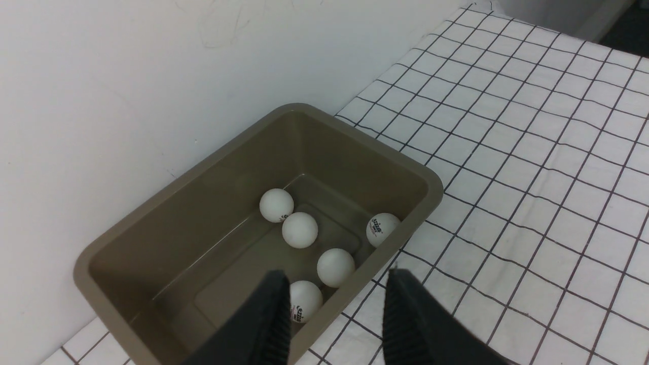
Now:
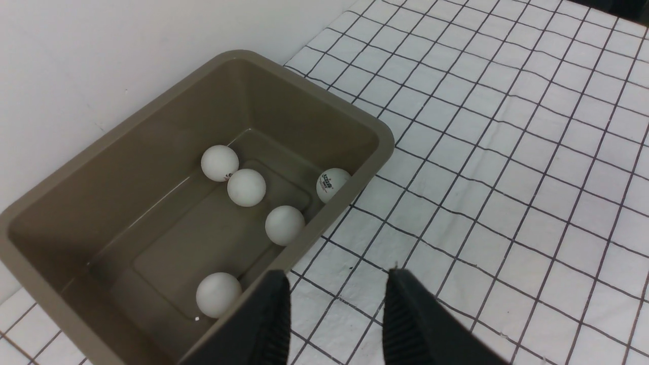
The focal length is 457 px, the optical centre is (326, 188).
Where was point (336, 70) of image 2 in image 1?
[385, 119]
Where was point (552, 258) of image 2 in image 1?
[608, 310]
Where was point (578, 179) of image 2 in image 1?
[633, 228]
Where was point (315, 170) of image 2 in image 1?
[365, 214]
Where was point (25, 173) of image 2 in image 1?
[105, 213]
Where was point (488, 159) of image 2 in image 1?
[538, 207]
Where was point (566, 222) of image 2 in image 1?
[621, 272]
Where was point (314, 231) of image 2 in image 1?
[364, 275]
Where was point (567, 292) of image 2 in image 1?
[624, 346]
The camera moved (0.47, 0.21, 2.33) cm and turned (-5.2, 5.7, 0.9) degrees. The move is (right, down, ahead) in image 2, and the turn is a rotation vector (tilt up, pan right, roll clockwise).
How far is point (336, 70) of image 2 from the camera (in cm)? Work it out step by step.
In image 1: (385, 119)
Lens distortion: small
Corrected for the turn = (385, 119) rotated by (5.2, -5.7, -0.9) degrees = (338, 76)
Parallax in y = 76 - 70 = 6 px, too small to triangulate
Depth by eye ≈ 61.5 cm
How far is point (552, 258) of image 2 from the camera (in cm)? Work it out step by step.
In image 1: (608, 310)
Lens distortion: small
Corrected for the turn = (608, 310) rotated by (5.2, -5.7, -0.9) degrees = (546, 258)
Parallax in x = 546 - 552 = -6 px, too small to triangulate
Depth by eye ≈ 44.7 cm
